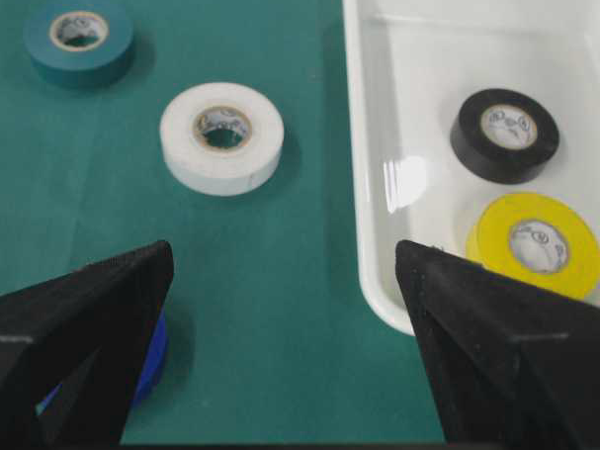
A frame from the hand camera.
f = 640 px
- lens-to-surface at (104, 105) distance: 16.4 inches.
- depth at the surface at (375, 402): 13.1 inches.
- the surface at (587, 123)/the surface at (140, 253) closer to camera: The surface at (140, 253).
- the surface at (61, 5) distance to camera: 17.2 inches.
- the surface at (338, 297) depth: 14.3 inches.
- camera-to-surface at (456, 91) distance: 17.9 inches.
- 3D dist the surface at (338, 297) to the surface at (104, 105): 7.8 inches.
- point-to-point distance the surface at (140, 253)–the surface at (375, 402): 8.9 inches.
